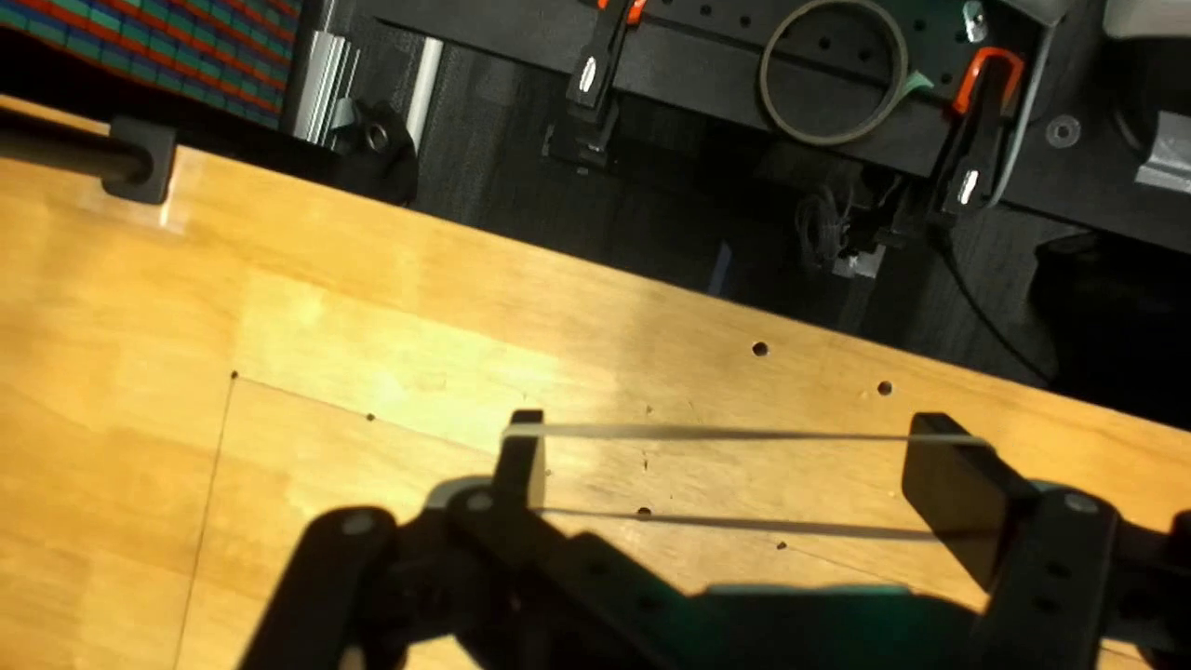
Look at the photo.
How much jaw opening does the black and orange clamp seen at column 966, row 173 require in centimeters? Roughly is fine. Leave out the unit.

3

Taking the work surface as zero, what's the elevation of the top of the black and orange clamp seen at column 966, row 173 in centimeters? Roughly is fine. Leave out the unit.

3

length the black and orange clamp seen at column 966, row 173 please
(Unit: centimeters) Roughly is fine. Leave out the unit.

11

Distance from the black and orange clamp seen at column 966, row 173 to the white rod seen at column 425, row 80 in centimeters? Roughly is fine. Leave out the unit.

129

